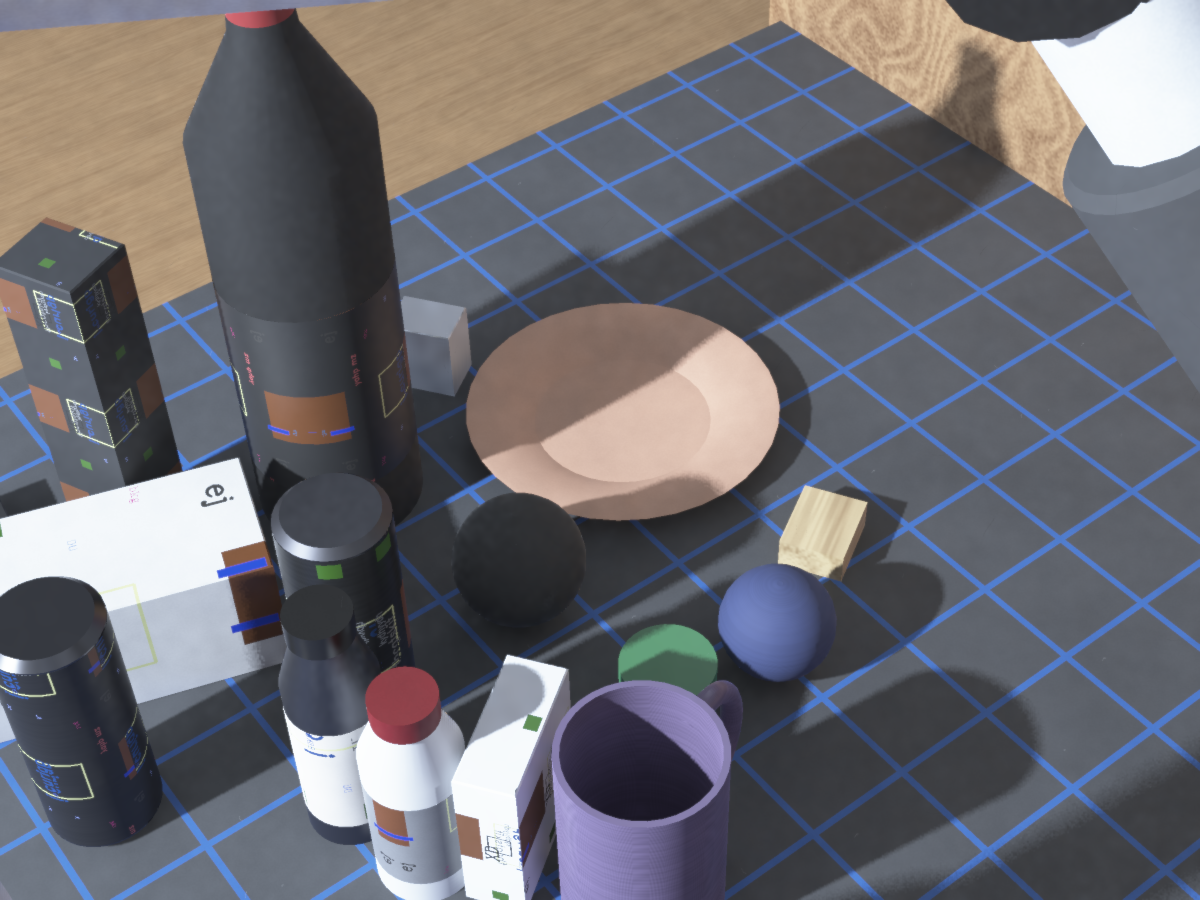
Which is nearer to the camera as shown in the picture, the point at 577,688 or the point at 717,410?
the point at 577,688

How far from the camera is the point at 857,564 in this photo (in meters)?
0.97

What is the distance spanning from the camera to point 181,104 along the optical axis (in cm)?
239.9

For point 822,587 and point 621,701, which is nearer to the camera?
point 621,701

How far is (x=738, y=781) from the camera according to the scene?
876mm

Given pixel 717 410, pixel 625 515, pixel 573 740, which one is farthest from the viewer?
pixel 717 410

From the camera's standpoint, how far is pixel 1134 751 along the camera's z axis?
0.88m

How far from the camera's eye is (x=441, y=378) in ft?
3.47

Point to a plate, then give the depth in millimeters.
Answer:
[623, 411], 1047 millimeters

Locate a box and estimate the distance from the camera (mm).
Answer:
(87,359), 864 mm

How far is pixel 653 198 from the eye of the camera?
1.19 m

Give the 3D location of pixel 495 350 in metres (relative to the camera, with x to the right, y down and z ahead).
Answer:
(-0.059, -0.056, 1.070)

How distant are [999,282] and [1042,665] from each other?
0.29 meters

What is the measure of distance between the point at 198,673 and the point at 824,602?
0.30 m

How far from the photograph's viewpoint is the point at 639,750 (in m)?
0.81

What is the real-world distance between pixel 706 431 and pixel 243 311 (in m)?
0.28

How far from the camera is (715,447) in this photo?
3.347 ft

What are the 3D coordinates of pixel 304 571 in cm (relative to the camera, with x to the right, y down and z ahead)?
(-12.7, 5.2, 81.2)
